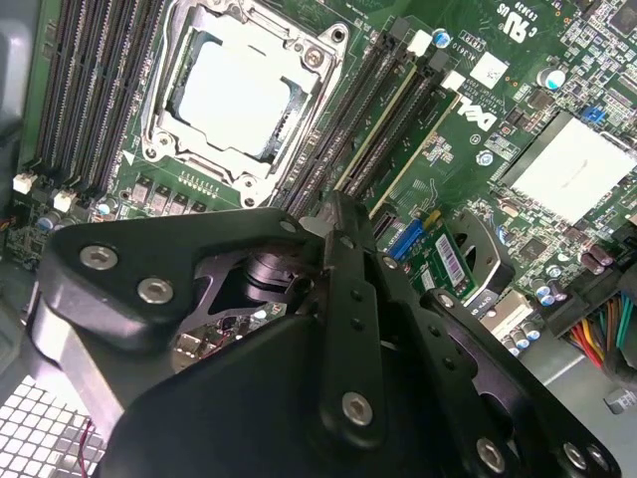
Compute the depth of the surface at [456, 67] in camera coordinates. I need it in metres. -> 0.176 metres.
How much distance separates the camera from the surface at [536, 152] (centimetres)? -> Roughly 18.8 centimetres.
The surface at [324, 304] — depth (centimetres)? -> It's about 9.0 centimetres away.
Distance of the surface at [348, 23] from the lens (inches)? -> It's roughly 6.6 inches from the lens.
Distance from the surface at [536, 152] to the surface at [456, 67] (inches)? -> About 2.3 inches apart.
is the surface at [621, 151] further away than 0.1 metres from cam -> Yes
